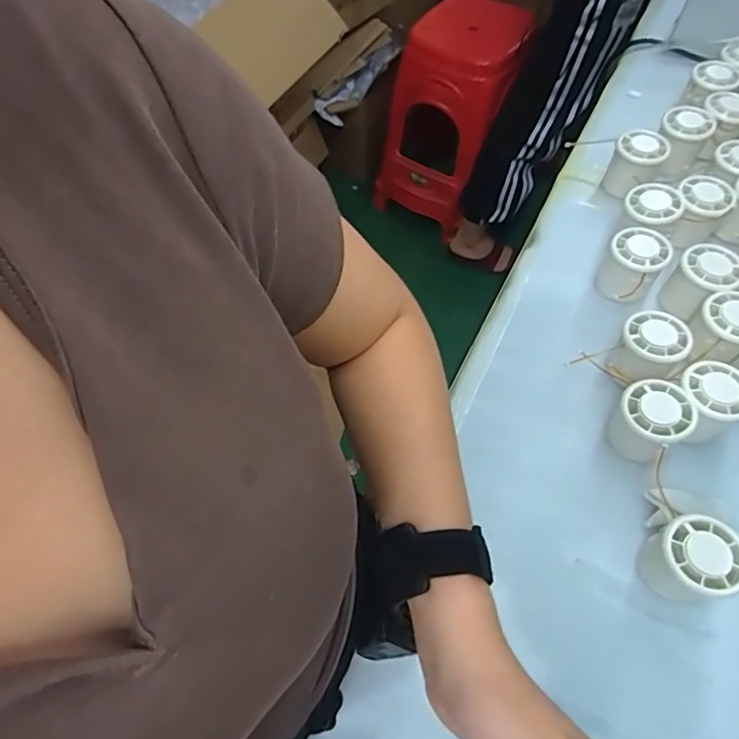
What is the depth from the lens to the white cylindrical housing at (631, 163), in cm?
63.0
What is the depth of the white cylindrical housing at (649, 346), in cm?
48.9
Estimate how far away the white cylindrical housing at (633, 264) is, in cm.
55.6
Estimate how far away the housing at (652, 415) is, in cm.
46.6
